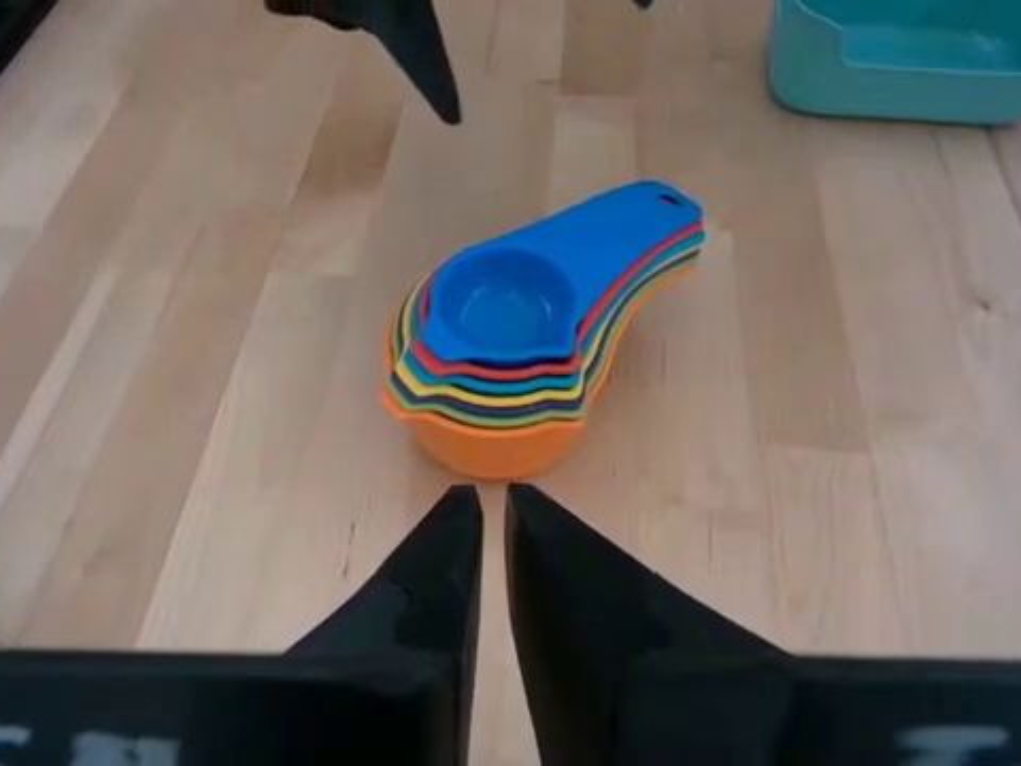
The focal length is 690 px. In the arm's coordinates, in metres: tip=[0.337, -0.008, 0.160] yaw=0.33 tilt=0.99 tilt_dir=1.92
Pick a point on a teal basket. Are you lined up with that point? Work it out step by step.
Teal basket: pixel (934, 81)
Where the gripper would land if it went straight down: (471, 725)
Gap right in the image ≈ 0.254 m
Gap up in the image ≈ 0.294 m
Image right, in the arm's axes = (cos(yaw), sin(yaw)) = (cos(0.33), sin(0.33)) = (0.946, 0.324)
Image up, in the arm's axes = (-sin(yaw), cos(yaw)) = (-0.324, 0.946)
Move = gap right * image right + gap up * image up = 0.254 * (0.946, 0.324) + 0.294 * (-0.324, 0.946) = (0.145, 0.360) m
New position = tip + move = (0.337, -0.008) + (0.145, 0.360) = (0.482, 0.352) m
Length of the move = sqrt(0.145^2 + 0.360^2) = 0.388 m
Lined up (within 0.02 m)? 0.388 >= 0.02, so no
